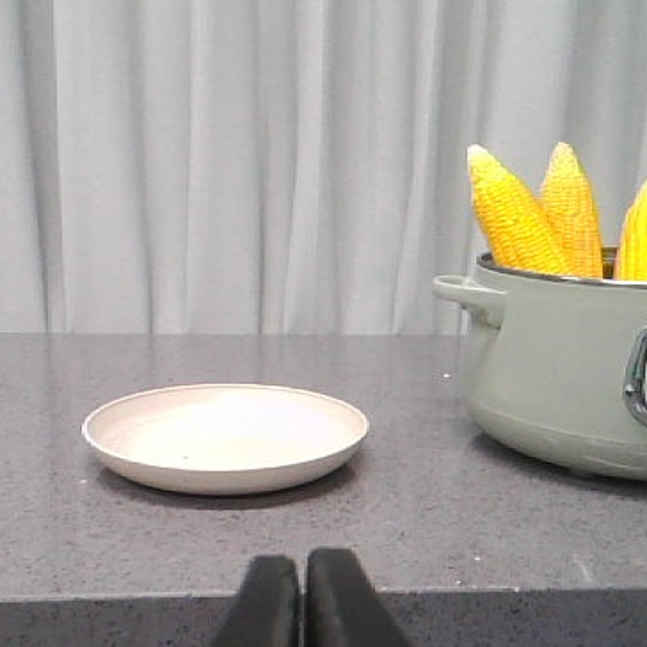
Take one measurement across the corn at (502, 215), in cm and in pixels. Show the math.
Real size ≈ 4.2 cm
Edges: (481, 224), (537, 201)
Apparent size = √((537 - 481)² + (224 - 201)²) = 61 px
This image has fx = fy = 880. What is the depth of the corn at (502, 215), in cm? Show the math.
Depth = focal length · real size / apparent size = 880 · 4.2 / 61 = 60.6 cm
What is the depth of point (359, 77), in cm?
98.4
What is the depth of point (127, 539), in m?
0.488
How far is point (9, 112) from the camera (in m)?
0.961
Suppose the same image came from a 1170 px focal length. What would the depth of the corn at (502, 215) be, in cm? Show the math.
Depth = focal length · real size / apparent size = 1170 · 4.2 / 61 = 80.6 cm
